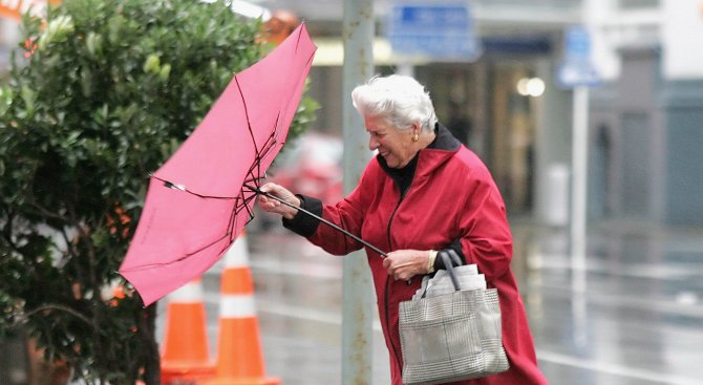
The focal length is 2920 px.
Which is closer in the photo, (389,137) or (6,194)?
(389,137)

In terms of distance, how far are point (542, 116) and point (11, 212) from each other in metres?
48.1

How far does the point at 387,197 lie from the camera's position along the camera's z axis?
30.0ft

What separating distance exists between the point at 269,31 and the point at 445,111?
50480 mm

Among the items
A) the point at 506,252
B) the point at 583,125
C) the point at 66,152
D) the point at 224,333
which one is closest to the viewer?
the point at 506,252

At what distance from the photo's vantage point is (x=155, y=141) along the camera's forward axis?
34.3 ft

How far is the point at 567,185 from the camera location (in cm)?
5175

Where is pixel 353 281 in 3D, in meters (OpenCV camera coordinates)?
(0.01, 0.34, 11.28)

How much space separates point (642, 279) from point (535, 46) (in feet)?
83.3

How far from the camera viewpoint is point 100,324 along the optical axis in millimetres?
11305

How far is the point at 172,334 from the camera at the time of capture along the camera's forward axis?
17.6 metres

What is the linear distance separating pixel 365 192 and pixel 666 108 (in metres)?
40.1

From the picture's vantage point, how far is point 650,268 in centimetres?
3578

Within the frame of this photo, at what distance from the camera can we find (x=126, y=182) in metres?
10.5

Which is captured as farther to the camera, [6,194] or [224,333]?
[224,333]

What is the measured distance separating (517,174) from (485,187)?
51011 millimetres

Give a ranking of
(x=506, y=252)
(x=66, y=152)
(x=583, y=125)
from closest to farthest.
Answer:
(x=506, y=252) → (x=66, y=152) → (x=583, y=125)

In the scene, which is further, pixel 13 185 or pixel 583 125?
pixel 583 125

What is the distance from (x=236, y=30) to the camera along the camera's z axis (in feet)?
36.0

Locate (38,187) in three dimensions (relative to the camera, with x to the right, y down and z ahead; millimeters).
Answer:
(-1173, -20, 10937)

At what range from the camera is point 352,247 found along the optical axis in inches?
377

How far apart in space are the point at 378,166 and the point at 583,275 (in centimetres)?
2459

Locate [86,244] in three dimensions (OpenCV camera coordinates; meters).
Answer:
(-1.01, 0.20, 11.12)
